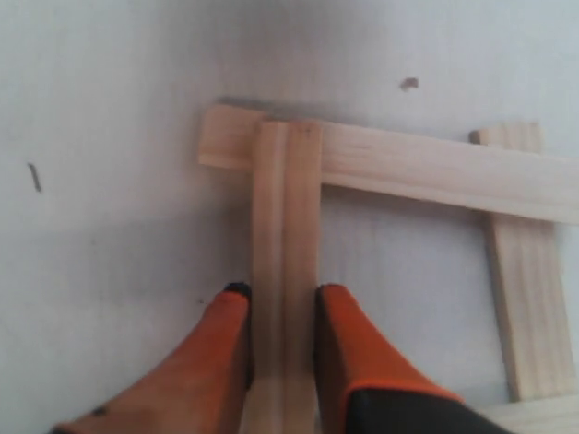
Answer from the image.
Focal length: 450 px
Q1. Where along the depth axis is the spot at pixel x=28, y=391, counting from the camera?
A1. ~14.0 centimetres

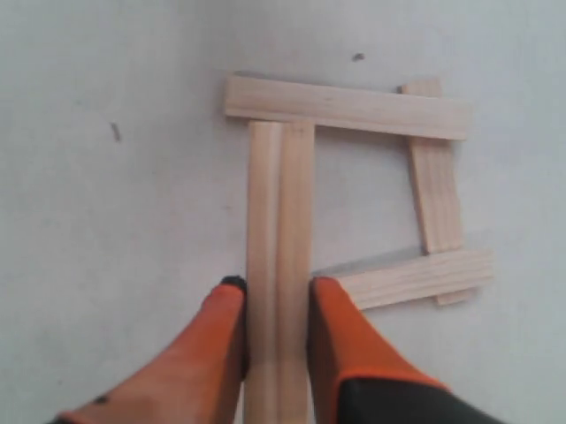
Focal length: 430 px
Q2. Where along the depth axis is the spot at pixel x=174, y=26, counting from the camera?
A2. ~19.2 centimetres

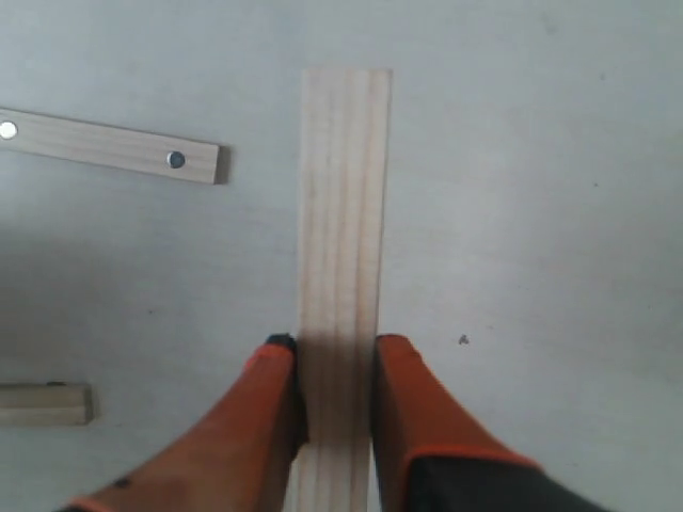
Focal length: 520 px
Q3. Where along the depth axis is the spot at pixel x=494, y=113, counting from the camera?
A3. ~22.5 centimetres

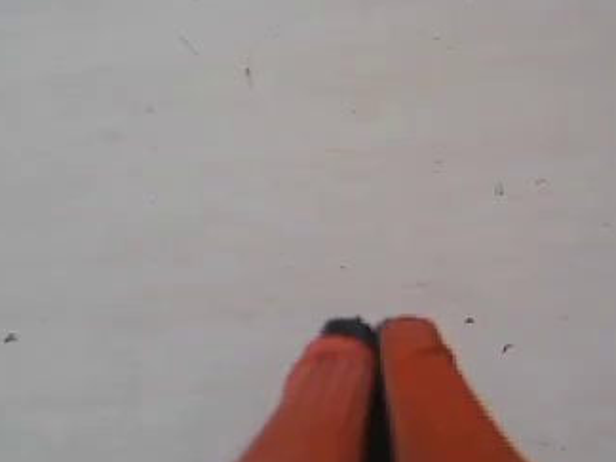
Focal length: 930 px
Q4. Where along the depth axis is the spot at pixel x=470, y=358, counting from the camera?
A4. ~33.9 centimetres

